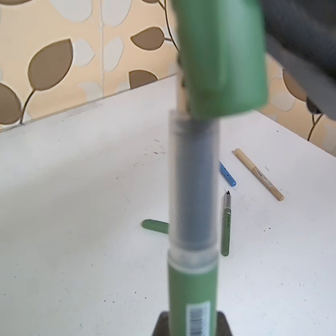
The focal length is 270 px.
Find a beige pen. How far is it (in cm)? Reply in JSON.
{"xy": [259, 175], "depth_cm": 52.2}
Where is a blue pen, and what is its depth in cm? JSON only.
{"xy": [227, 175], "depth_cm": 50.8}
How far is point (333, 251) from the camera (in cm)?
43.1
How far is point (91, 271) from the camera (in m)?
0.350
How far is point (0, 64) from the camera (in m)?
0.479
